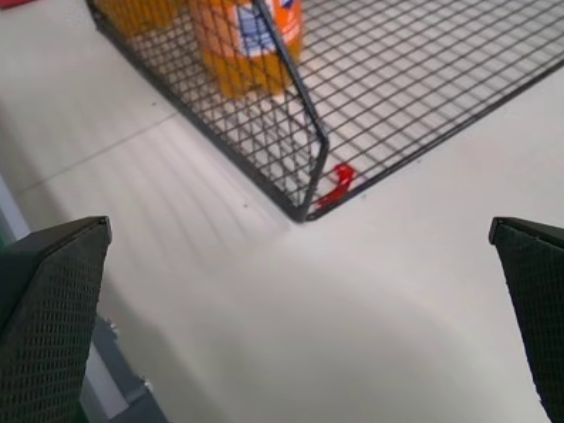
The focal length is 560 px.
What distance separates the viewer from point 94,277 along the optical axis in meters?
0.096

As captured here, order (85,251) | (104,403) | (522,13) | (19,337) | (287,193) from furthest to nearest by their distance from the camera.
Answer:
1. (522,13)
2. (287,193)
3. (104,403)
4. (85,251)
5. (19,337)

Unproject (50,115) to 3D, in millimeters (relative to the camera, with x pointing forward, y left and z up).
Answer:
(342, 145, 60)

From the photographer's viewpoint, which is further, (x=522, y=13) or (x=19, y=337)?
(x=522, y=13)

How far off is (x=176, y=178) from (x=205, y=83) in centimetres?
7.6

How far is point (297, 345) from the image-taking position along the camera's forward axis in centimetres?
22.6

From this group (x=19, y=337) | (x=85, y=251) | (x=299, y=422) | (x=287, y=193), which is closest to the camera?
(x=19, y=337)

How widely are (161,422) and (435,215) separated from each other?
16.4 centimetres

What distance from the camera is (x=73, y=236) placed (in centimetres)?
8.7

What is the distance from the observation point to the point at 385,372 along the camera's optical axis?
0.215 m

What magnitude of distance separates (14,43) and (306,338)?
32.5 centimetres

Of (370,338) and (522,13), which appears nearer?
(370,338)

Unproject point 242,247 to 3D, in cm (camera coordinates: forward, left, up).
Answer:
(26.1, 1.9, -1.7)

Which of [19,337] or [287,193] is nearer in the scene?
[19,337]

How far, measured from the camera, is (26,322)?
6.7cm

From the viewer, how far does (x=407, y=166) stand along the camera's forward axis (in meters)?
0.284

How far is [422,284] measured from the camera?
23.9 cm

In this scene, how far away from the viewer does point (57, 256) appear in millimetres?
78

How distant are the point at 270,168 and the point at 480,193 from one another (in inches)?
4.04

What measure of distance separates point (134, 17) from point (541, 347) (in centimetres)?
35.5

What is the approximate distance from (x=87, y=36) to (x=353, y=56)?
19.4cm

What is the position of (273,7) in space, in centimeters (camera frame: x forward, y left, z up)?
(28.3, 0.4, 10.4)

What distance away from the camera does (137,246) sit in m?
0.267
